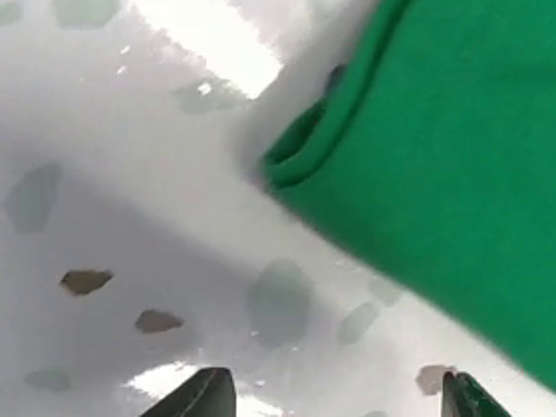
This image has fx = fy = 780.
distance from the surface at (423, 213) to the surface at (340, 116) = 3.1 cm.
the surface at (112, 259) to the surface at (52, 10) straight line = 4.5 cm.
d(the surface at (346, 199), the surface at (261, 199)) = 1.8 cm.
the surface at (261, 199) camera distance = 15.8 cm.
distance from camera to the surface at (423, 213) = 16.8 cm.
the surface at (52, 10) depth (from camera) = 13.8 cm.
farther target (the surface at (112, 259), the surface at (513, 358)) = The surface at (513, 358).
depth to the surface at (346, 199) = 16.0 cm.
